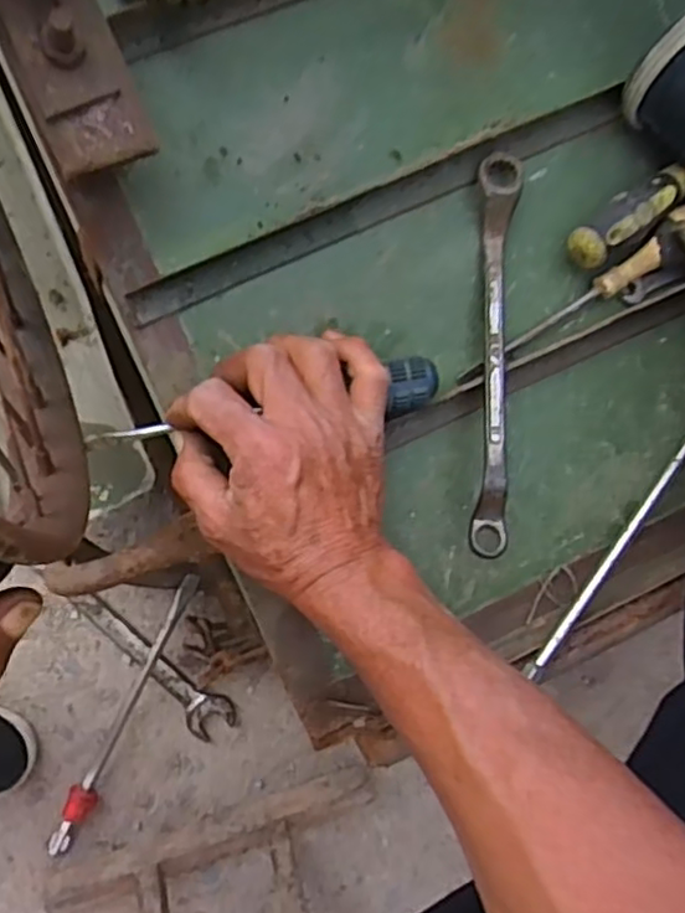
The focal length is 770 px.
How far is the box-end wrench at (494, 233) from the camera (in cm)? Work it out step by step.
Opposite edges: (501, 153), (488, 558)
True size across the line of sight ~ 23.1 cm
Size in pixels = sqrt((501 - 488)**2 + (558 - 153)**2) = 405 px
Distance = focal length * true size / size in pixels = 770 * 23.1 / 405 = 43.9 cm
